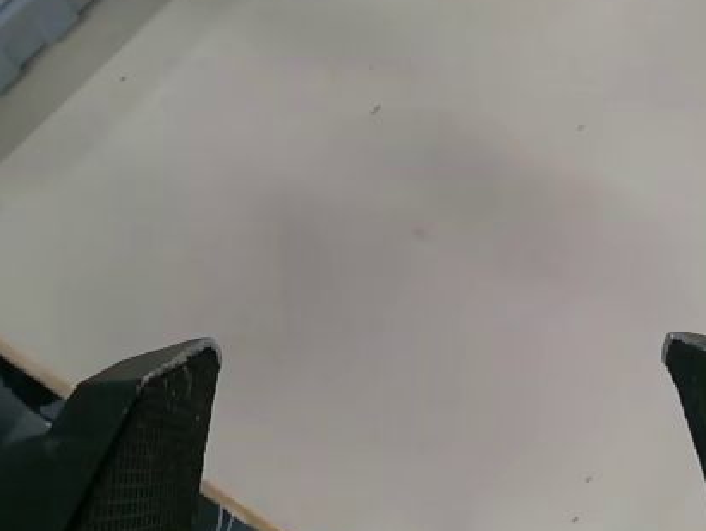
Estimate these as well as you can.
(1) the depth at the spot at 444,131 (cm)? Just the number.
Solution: 19.6
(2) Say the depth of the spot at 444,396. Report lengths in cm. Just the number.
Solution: 16.8
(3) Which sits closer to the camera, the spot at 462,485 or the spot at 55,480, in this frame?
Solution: spot at 55,480
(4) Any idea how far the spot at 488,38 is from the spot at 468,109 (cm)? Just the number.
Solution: 2.5
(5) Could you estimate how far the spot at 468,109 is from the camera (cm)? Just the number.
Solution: 19.7
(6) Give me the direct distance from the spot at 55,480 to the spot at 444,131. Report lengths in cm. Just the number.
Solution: 15.6
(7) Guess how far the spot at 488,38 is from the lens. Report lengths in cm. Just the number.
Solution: 20.5
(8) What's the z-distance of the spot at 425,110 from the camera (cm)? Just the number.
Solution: 19.9
